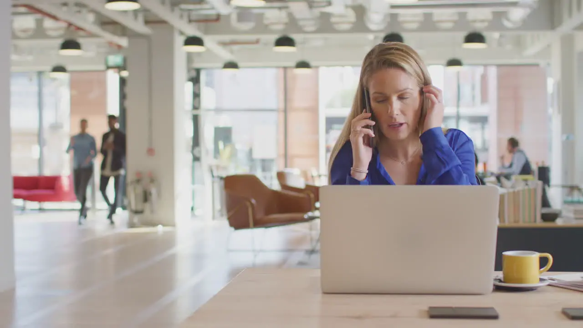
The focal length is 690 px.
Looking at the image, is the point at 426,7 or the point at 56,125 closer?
the point at 426,7

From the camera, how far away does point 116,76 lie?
15.0 metres

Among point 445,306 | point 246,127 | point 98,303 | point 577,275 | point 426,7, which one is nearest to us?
point 445,306

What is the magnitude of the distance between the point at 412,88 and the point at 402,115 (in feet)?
0.30

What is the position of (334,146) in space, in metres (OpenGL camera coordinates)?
(0.15, 0.06, -2.30)

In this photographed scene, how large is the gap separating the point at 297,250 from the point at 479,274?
276 inches

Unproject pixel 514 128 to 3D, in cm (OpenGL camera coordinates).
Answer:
(463, 74, -1429)

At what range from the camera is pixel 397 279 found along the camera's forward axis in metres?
1.62

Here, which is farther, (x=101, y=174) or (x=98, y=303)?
(x=101, y=174)

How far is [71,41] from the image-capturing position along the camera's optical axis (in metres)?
10.7

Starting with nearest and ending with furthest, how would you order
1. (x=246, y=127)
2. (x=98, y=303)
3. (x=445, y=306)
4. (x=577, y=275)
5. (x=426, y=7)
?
(x=445, y=306) < (x=577, y=275) < (x=98, y=303) < (x=426, y=7) < (x=246, y=127)

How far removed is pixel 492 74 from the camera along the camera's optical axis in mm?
14469

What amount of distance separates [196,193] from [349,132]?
39.3 ft

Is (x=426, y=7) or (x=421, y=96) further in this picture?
(x=426, y=7)

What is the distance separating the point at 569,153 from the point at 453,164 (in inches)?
417

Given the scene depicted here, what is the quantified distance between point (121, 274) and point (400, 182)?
4.95 m

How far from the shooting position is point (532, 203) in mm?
4586

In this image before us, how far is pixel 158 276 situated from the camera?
6547 millimetres

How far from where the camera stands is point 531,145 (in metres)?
14.2

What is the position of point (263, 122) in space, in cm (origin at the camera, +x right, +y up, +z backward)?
(-60, 88, -1460)

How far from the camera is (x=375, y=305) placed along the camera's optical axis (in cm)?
154

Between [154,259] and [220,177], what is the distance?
13.4 feet

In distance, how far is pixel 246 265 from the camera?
724 centimetres
